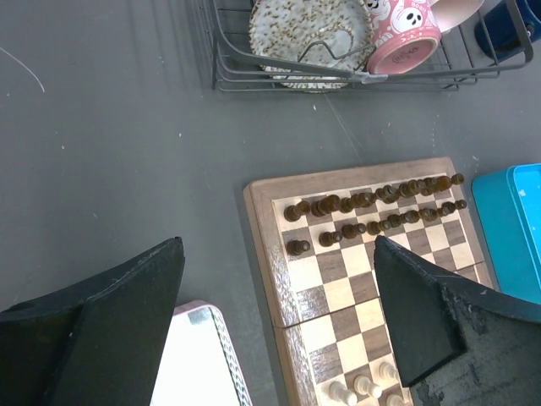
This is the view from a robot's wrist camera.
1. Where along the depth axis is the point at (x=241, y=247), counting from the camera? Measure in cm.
33.3 centimeters.
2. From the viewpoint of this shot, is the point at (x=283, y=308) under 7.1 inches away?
No.
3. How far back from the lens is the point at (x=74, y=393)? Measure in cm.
7.4 centimeters.
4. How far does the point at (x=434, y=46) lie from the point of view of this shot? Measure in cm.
37.2 centimeters.
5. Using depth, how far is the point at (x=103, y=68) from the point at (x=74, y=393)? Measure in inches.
13.0 inches.
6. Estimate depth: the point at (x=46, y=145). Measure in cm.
29.0 centimeters.
